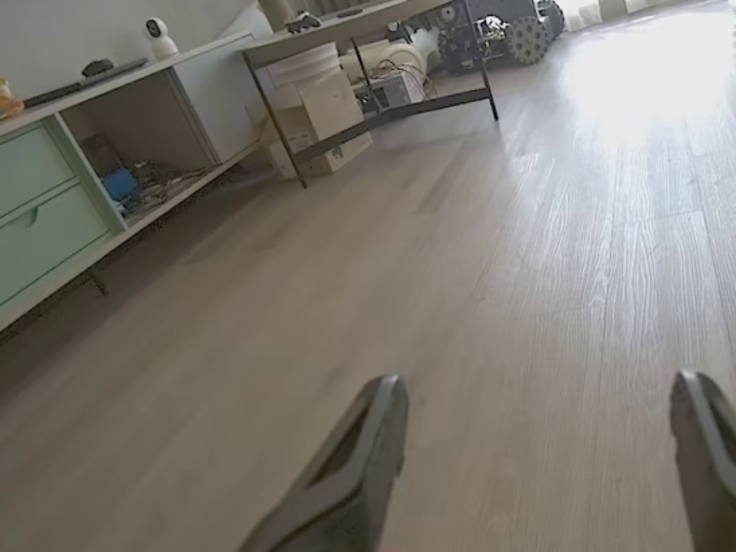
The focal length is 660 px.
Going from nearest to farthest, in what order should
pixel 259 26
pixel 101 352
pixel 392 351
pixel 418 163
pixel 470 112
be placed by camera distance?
pixel 392 351
pixel 101 352
pixel 418 163
pixel 470 112
pixel 259 26

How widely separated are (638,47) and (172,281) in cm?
197.8

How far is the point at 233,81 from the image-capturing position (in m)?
2.436

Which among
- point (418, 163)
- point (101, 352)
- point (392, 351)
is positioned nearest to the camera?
point (392, 351)

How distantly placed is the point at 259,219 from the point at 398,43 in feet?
4.748

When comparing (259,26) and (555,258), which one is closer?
(555,258)

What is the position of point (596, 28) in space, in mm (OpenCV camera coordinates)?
(1185, -1305, 3352)

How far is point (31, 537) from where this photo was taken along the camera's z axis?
45.28 inches

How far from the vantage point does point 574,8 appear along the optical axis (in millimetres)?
3529

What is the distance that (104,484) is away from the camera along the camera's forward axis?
1205 mm

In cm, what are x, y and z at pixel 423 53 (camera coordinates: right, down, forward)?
(28.7, -113.7, 345.5)

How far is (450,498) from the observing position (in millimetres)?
814

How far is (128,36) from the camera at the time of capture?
8.751 feet

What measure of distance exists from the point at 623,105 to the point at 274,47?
1128 mm

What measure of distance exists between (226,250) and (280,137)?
1.922 ft

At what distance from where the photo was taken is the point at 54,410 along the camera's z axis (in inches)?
61.42

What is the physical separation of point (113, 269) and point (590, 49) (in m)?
2.162

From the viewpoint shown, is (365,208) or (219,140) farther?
(219,140)

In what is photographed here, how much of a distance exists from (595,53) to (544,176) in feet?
4.788

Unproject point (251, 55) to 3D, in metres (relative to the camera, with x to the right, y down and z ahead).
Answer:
(-0.353, -0.698, 2.272)

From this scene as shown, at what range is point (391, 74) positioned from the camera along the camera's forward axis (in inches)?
114.89

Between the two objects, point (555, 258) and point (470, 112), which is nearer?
point (555, 258)

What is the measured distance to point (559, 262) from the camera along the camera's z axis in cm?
123.2
